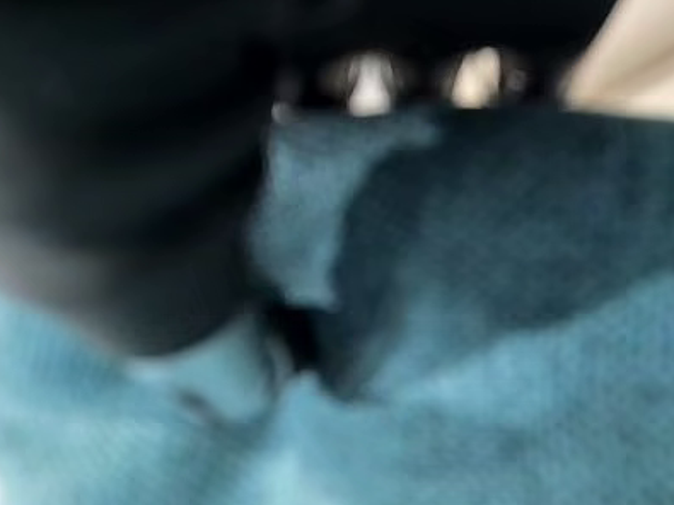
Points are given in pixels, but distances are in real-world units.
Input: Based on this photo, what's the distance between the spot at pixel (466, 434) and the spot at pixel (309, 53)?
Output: About 6.2 cm, straight-line.
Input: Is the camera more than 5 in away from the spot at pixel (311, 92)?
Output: No.
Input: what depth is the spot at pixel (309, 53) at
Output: Roughly 8.2 cm from the viewpoint.
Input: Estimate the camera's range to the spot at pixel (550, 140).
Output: Depth: 8.1 cm.
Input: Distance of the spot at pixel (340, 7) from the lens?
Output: The spot at pixel (340, 7) sits about 7.1 cm away.
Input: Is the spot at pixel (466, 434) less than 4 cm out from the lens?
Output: No.
